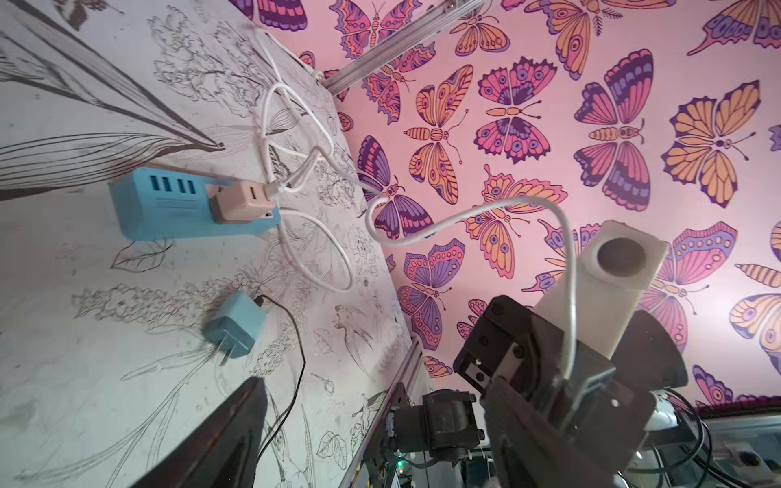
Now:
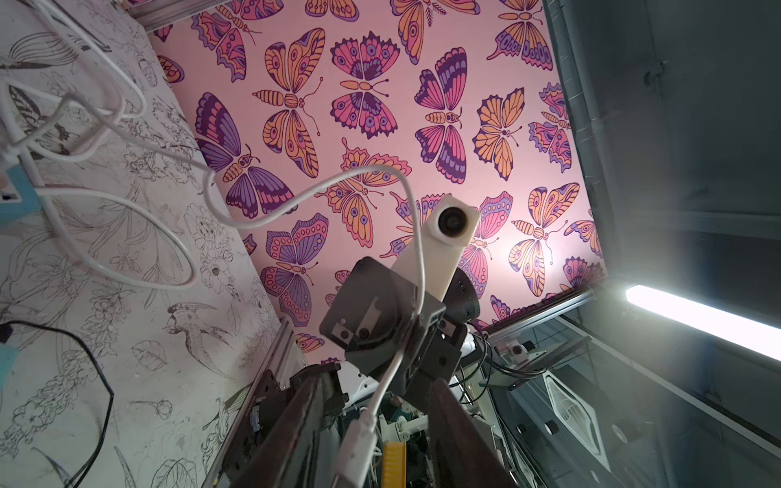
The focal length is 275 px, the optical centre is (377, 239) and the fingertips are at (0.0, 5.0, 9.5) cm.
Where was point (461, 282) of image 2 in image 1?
[650, 335]
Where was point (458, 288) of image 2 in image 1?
[646, 341]
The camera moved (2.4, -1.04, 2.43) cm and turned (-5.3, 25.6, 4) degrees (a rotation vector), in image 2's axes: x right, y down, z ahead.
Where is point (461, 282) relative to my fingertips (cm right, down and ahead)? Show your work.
Match in image 1: (650, 335)
Lens distortion: small, but non-square pixels can throw off triangulation
Depth ≈ 29.2 cm
Right of the camera ≈ 8.9 cm
Down from the camera ≈ 4.4 cm
Offset = (right, down, depth) - fingertips = (8.9, 4.4, 29.2) - (0.0, 5.0, 9.5) = (8.9, -0.6, 19.7) cm
Between the fingers? no
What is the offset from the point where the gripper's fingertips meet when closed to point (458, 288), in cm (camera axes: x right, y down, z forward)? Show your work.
Match in image 1: (646, 341)
Lens distortion: small, but non-square pixels can throw off triangulation
Depth ≈ 29.0 cm
Right of the camera ≈ 8.5 cm
Down from the camera ≈ 4.9 cm
Offset = (right, down, depth) - fingertips = (8.5, 4.9, 29.0) - (0.0, 5.0, 9.5) = (8.5, -0.1, 19.5) cm
Between the fingers? no
